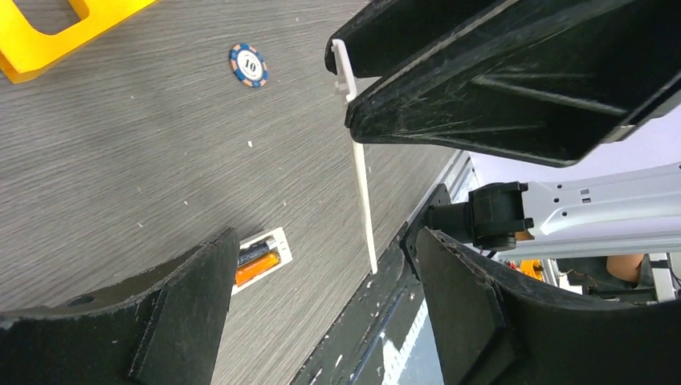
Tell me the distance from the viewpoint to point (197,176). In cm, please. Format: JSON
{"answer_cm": 25.7}
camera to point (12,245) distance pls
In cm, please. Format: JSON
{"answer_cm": 17.2}
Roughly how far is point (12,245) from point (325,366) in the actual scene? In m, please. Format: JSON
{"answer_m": 0.253}
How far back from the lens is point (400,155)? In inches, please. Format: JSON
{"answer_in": 20.6}
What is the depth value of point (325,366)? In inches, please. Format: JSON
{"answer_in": 12.7}
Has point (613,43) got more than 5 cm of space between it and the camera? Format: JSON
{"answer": true}
